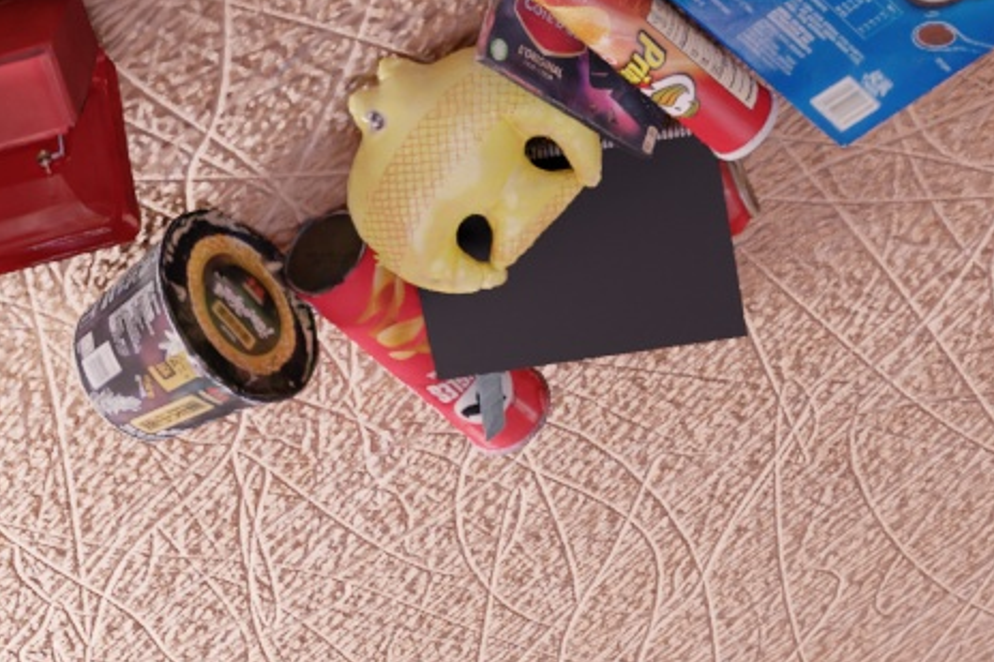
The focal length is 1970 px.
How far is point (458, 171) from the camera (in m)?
1.190
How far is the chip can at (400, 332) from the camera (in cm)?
135.3
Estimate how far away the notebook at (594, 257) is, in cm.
127.2
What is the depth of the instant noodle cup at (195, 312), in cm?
128.2
